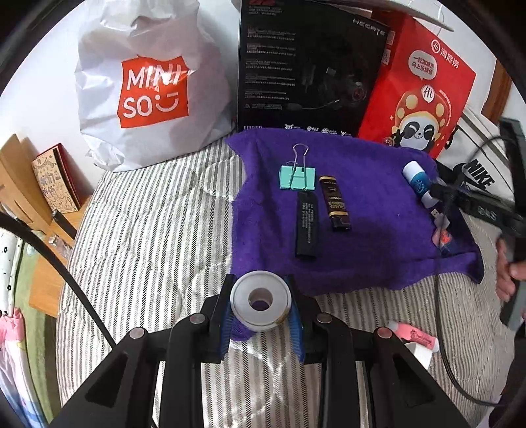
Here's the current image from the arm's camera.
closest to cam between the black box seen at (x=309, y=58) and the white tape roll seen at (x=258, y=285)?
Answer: Checking the black box seen at (x=309, y=58) against the white tape roll seen at (x=258, y=285), the one with less depth is the white tape roll.
